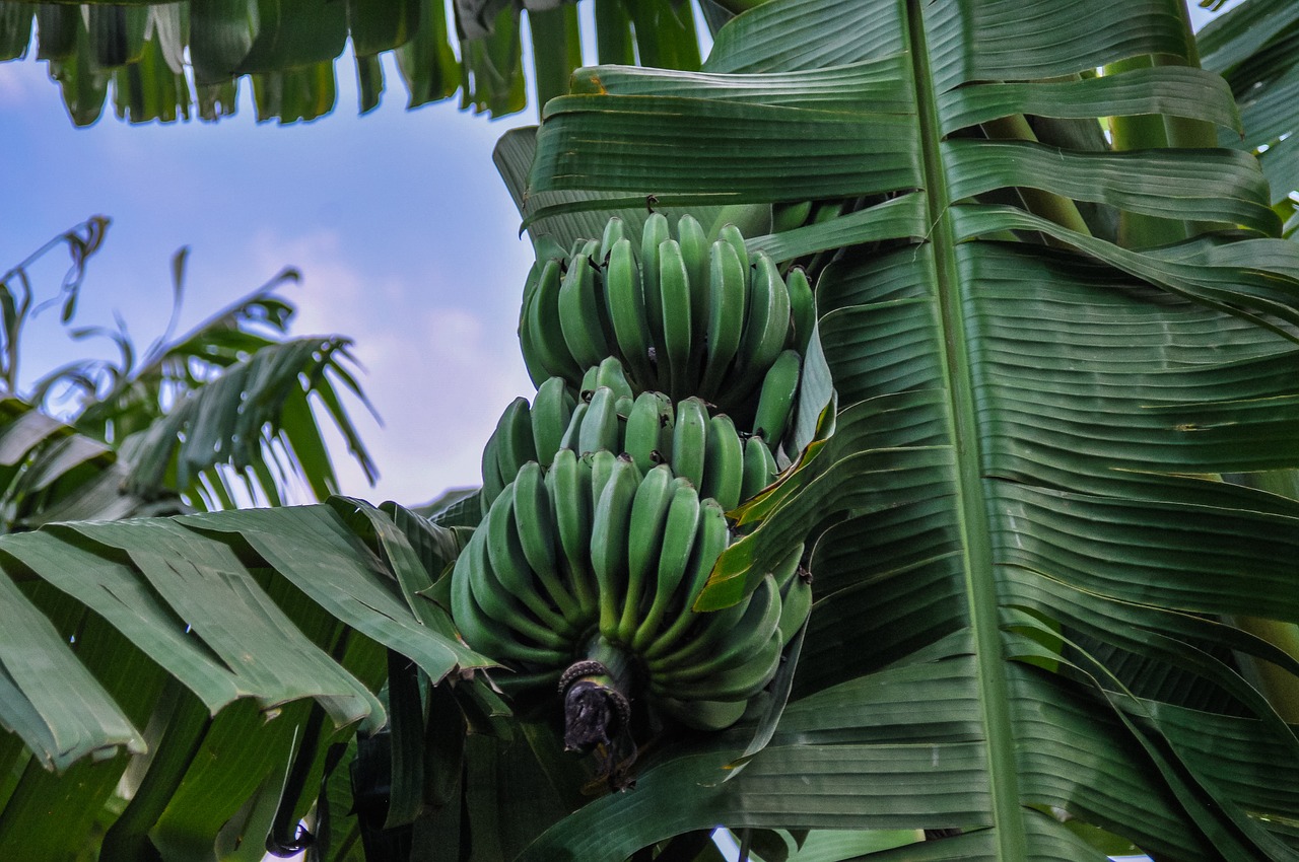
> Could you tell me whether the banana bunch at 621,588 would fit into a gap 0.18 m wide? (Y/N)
N
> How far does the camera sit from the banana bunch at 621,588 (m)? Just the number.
1.53
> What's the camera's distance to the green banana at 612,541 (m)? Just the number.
1.52
